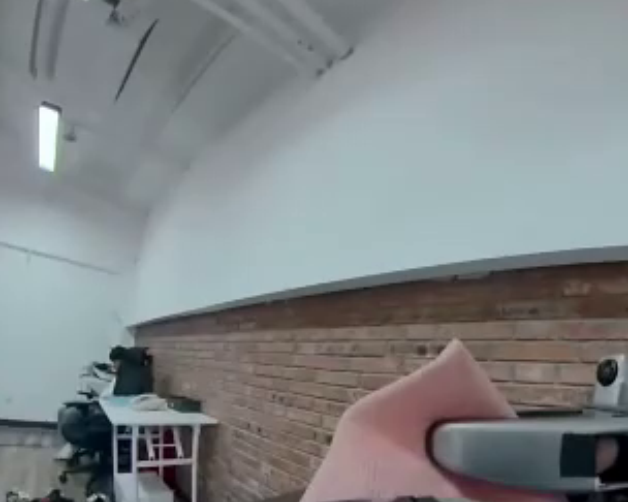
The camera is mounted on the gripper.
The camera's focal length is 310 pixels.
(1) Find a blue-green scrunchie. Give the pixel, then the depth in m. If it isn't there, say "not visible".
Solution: not visible
